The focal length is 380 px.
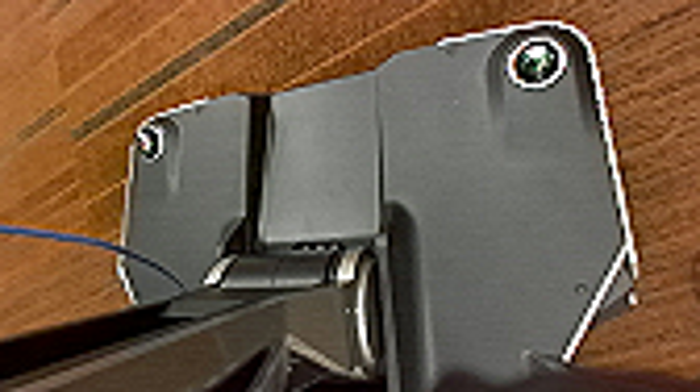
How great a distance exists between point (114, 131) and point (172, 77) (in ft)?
0.719

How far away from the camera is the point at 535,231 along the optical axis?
0.364 m

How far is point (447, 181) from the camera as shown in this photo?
0.398 meters

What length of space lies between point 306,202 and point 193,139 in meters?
0.199

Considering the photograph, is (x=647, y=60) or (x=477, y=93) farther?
(x=647, y=60)

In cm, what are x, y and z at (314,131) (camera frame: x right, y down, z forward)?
(-4.6, -8.8, 51.2)

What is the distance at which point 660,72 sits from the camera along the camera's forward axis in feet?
1.839

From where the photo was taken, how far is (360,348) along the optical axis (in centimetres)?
33.2

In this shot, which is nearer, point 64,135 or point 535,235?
point 535,235

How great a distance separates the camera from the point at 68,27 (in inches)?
41.02

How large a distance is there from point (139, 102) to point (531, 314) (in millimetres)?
958

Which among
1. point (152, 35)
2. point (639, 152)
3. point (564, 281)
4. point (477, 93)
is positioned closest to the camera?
point (564, 281)

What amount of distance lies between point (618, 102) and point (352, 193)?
448 millimetres

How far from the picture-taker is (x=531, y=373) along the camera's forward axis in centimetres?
34.8

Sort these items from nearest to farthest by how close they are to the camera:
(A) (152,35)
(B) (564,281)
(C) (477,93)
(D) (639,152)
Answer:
(B) (564,281) < (C) (477,93) < (D) (639,152) < (A) (152,35)

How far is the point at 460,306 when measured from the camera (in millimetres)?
370

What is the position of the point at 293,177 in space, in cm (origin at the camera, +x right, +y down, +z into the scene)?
(-7.4, -2.5, 50.8)

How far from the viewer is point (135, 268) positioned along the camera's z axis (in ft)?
1.793

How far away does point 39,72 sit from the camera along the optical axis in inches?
42.29

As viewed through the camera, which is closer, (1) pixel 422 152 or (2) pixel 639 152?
(1) pixel 422 152

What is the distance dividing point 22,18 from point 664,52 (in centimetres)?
157.6

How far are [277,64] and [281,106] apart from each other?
0.976 ft

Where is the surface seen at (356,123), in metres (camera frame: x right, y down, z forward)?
(0.010, -0.094, 0.487)
